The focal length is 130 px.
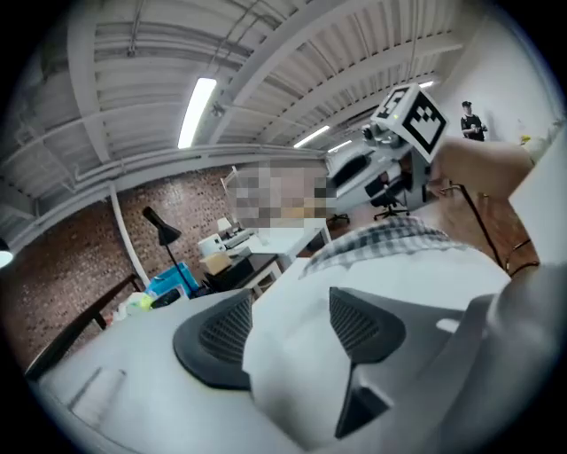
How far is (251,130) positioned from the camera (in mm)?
2902

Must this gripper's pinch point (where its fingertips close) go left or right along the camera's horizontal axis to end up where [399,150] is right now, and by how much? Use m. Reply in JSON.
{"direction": "right", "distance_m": 0.116}

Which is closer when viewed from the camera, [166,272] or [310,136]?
[166,272]

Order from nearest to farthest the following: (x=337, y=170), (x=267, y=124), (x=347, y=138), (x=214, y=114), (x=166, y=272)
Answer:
(x=337, y=170), (x=166, y=272), (x=214, y=114), (x=267, y=124), (x=347, y=138)

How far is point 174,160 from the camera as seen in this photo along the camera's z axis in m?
2.050

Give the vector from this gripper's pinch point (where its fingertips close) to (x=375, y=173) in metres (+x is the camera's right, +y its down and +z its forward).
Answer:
(0.093, -0.112, 0.025)

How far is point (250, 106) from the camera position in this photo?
2050 millimetres

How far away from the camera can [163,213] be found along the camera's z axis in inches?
74.15

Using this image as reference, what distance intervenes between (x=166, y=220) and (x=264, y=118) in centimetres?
295.1

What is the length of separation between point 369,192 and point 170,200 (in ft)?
9.684

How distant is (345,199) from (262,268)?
2.095 feet

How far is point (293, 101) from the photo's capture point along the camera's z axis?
2336 millimetres

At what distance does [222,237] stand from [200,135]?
2.122 metres

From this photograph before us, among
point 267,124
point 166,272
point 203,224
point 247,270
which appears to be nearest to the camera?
point 247,270

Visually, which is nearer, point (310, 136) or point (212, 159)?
point (212, 159)

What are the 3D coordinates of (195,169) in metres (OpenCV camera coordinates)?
(-1.936, -1.133, 2.375)

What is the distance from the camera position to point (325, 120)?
357.1 cm

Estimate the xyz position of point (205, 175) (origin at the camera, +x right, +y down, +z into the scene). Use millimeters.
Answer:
(-1773, -1057, 2552)

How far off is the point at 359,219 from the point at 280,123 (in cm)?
294.3

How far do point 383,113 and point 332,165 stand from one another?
584.8 cm

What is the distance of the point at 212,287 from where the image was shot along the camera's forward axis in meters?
0.584

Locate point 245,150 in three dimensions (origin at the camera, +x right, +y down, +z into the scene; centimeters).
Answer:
(-108.0, -189.2, 311.6)

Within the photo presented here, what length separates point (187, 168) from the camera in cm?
225.2

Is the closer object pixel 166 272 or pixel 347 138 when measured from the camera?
pixel 166 272

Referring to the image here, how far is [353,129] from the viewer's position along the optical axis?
4.197m

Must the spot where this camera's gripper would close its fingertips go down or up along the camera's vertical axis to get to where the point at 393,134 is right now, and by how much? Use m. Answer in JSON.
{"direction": "up", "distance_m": 0.154}

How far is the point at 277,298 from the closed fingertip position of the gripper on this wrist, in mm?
319
